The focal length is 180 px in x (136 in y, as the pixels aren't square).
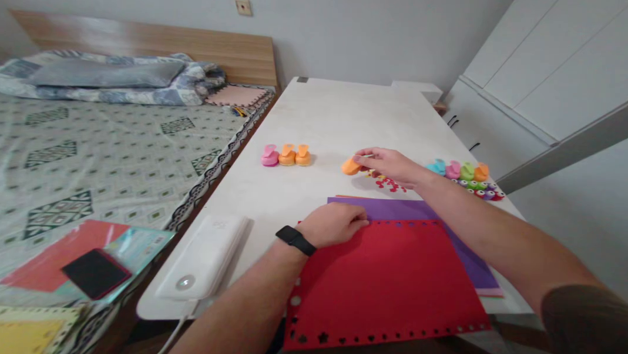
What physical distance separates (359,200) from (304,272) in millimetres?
205

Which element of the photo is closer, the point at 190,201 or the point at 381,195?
the point at 381,195

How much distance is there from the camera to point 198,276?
11.96 inches

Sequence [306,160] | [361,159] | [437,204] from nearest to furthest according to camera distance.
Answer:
1. [437,204]
2. [361,159]
3. [306,160]

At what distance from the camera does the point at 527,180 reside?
833 mm

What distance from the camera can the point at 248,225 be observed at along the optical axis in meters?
0.38

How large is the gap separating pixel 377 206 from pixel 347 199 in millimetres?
71

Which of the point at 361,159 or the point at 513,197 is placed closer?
the point at 361,159

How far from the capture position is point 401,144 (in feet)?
1.81

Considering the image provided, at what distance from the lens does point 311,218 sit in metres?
0.30

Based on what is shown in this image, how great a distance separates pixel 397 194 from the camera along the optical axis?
419mm

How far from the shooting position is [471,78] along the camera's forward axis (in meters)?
1.12

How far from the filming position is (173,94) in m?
1.25

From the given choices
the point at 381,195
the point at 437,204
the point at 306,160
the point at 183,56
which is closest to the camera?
the point at 437,204

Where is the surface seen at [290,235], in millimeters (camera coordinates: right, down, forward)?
(-31, 108, 274)

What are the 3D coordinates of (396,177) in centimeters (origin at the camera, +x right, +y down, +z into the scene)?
(14.2, 0.2, 29.3)

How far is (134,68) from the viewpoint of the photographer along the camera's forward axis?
4.337 feet

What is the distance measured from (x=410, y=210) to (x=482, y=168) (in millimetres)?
274

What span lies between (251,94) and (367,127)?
1114 millimetres

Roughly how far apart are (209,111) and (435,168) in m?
1.36

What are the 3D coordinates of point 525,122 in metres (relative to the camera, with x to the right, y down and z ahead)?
(1.093, -0.373, 0.753)

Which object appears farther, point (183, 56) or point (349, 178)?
point (183, 56)

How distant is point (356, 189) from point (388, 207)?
0.296 feet
